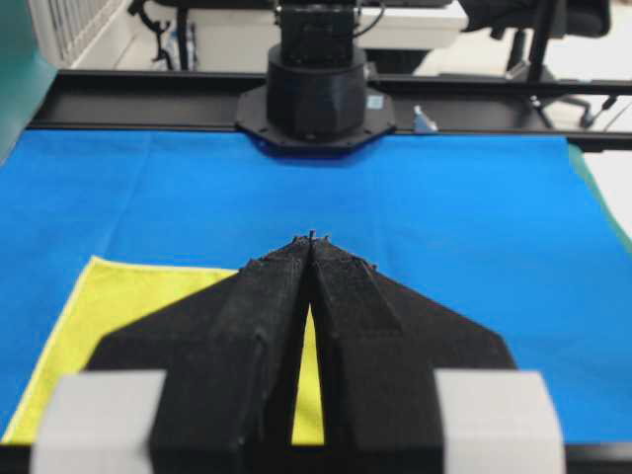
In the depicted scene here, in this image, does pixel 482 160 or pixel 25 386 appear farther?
pixel 482 160

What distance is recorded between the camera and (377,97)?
2.840 feet

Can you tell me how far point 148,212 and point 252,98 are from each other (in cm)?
26.5

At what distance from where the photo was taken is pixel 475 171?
0.744 meters

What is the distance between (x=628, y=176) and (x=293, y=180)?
41.6 centimetres

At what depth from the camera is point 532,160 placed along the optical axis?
76.7cm

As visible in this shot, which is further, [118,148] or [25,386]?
[118,148]

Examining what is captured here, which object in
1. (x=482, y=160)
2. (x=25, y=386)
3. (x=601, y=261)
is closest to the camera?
(x=25, y=386)

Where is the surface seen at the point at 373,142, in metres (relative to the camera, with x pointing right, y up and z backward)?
(0.088, 0.115, -0.799)

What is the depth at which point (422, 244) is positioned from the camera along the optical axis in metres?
0.619

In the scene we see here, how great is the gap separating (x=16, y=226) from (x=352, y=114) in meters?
0.398

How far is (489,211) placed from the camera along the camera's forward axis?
0.667 metres

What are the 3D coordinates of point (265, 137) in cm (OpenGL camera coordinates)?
(-4.8, 11.6, -76.4)

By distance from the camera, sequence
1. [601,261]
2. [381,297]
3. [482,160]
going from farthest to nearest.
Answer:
[482,160] > [601,261] > [381,297]

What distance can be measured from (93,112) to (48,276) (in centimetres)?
35.4

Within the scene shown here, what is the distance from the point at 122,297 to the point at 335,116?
0.347 m

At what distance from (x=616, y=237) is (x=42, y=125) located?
701mm

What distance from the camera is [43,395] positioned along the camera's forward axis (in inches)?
17.30

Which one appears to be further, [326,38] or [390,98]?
[390,98]

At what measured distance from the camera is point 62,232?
2.077 feet

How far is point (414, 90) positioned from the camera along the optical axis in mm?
926

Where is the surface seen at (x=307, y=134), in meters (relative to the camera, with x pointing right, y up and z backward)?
(0.003, 0.119, -0.761)

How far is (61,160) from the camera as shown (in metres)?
0.768
